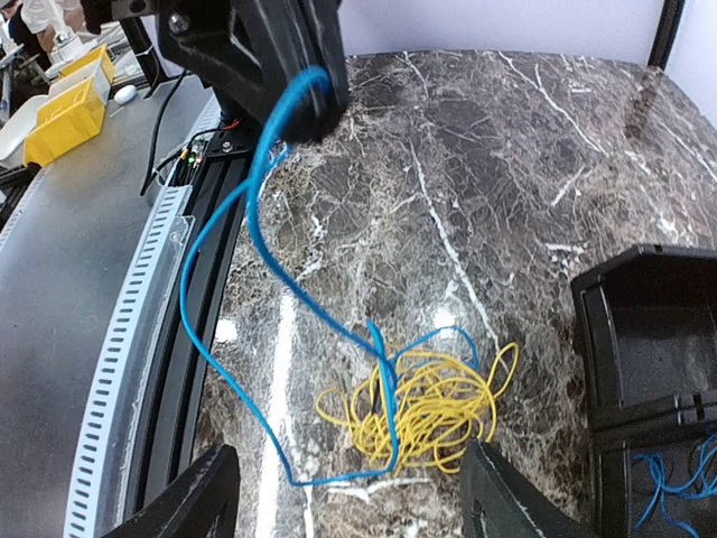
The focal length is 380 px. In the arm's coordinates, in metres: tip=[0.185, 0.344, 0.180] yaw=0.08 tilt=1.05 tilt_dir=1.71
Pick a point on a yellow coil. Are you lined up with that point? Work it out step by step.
Yellow coil: at (444, 398)
Going straight down, the gripper lands at: (378, 487)
Error right in the picture ~ 0.050 m
Error up in the picture ~ 0.061 m
Picture right, in the arm's axes = (cos(yaw), sin(yaw)) = (cos(0.08), sin(0.08)) = (0.997, 0.080)
Picture up, in the arm's axes = (-sin(yaw), cos(yaw)) = (-0.080, 0.997)
Move = error right * picture right + error up * picture up = 0.050 * (0.997, 0.080) + 0.061 * (-0.080, 0.997) = (0.045, 0.065) m
New position = tip + move = (0.185, 0.344) + (0.045, 0.065) = (0.230, 0.409) m
Length of the move = sqrt(0.045**2 + 0.065**2) = 0.079 m
Lined up (within 0.02 m)? 0.079 >= 0.02, so no
